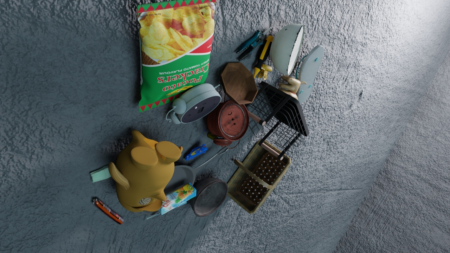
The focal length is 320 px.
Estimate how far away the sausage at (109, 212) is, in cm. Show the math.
Edge pixels: (92, 198), (122, 223)
Real size parallel to the image plane ≈ 10.7 cm
Apparent size = √((122 − 92)² + (223 − 198)²) = 39 px
Depth = focal length × real size ÷ apparent size = 320 × 10.7 ÷ 39 = 87.8 cm
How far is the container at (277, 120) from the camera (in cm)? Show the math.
Edge pixels: (246, 105), (299, 143)
Real size parallel to the image plane ≈ 21.6 cm
Apparent size = √((299 − 246)² + (143 − 105)²) = 65 px
Depth = focal length × real size ÷ apparent size = 320 × 21.6 ÷ 65 = 106.3 cm
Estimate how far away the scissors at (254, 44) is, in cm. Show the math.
Edge pixels: (237, 58), (271, 27)
Real size parallel to the image plane ≈ 13.5 cm
Apparent size = √((271 − 237)² + (58 − 27)²) = 46 px
Depth = focal length × real size ÷ apparent size = 320 × 13.5 ÷ 46 = 93.9 cm
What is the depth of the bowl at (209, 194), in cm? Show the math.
Edge pixels: (207, 177), (207, 215)
Real size parallel to the image plane ≈ 12.9 cm
Apparent size = 215 − 177 = 38 px
Depth = focal length × real size ÷ apparent size = 320 × 12.9 ÷ 38 = 108.6 cm
